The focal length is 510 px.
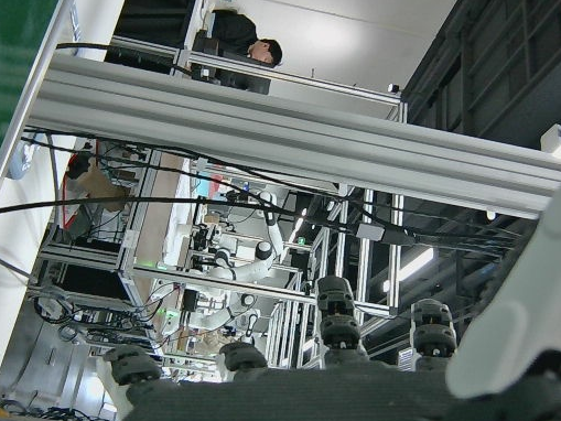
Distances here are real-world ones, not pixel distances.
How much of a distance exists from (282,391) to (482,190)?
15.51 inches

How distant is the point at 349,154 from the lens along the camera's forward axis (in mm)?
452

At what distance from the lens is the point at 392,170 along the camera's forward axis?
1.475 ft

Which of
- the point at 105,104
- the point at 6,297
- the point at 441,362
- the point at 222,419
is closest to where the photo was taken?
the point at 222,419

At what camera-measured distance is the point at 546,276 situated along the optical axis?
9.6 cm

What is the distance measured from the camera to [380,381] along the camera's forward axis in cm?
12.3

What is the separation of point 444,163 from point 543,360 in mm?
384

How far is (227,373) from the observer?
0.245m

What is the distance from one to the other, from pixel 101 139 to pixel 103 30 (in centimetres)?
88.4

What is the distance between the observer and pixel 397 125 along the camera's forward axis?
46.7cm

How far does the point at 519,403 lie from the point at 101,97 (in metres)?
0.416

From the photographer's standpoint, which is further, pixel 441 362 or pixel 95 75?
pixel 95 75

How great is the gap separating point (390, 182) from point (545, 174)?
0.150 m

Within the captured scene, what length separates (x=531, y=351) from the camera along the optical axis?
0.309ft

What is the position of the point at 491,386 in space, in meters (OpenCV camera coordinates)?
(0.040, 0.034, 0.096)

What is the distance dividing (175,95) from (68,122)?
3.61 inches

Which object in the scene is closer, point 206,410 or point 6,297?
point 206,410

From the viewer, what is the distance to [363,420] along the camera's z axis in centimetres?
10.8

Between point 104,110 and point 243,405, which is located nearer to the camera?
point 243,405

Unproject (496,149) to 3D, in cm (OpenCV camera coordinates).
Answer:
(20.1, -5.7, 47.3)

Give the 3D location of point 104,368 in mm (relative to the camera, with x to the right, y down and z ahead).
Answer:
(-77, 69, 221)

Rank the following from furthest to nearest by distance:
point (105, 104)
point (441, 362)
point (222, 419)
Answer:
point (105, 104)
point (441, 362)
point (222, 419)

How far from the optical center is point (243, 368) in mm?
236
